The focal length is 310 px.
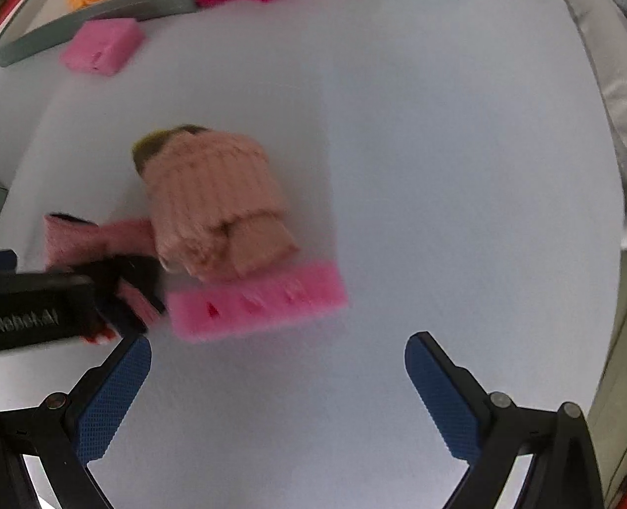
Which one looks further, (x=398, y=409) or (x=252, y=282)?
(x=398, y=409)

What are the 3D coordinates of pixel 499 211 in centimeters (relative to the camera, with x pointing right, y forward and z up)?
(12.1, 16.9, 2.7)

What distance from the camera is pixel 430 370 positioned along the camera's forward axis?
0.089 meters

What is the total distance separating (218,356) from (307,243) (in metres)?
0.077

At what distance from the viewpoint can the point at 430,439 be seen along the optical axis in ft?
0.497

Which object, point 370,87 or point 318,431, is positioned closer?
point 318,431

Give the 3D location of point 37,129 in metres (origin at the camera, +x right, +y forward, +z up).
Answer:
(-0.227, 0.158, 0.107)

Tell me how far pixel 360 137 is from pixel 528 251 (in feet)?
0.445

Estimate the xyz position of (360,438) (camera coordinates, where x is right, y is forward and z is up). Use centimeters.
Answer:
(3.0, 15.0, -10.4)

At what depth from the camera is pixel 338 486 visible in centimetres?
14.5

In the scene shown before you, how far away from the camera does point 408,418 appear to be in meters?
0.152

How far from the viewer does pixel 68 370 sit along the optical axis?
0.141 metres

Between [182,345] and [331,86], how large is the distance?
17.9 cm

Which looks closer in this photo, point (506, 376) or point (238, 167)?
point (238, 167)

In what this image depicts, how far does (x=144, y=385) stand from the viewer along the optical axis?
0.145 m

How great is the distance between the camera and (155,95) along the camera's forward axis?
16.5 cm

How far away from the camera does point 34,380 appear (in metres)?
0.137

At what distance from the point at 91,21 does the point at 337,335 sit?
12.35 inches

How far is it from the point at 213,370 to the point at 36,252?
0.155 metres

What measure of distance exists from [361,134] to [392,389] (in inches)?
5.75

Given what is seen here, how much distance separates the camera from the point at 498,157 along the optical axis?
174 millimetres
